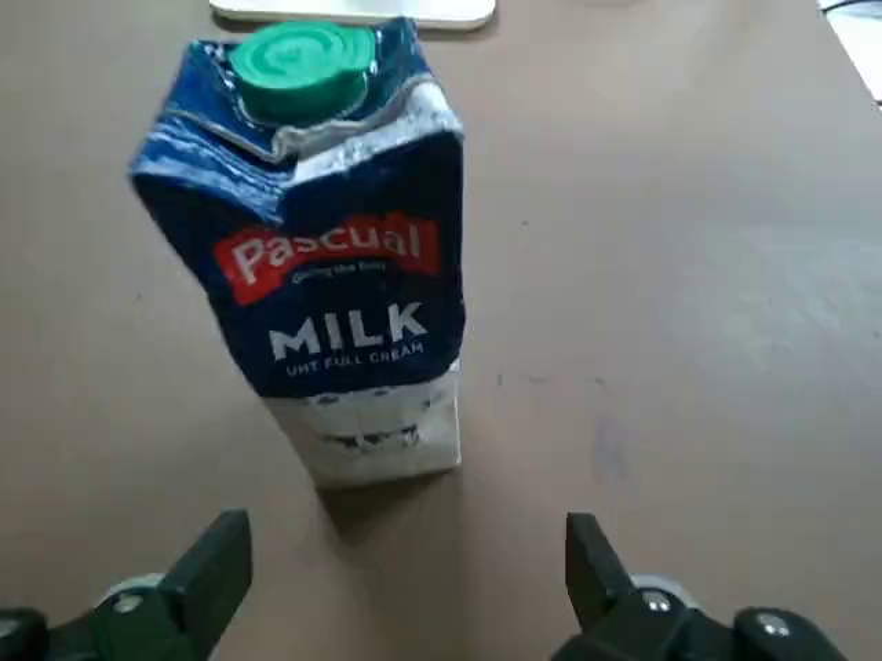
The green cap at pixel x=298, y=69 within 30 cm of the fingers' ends? (Y/N)
Answer: Y
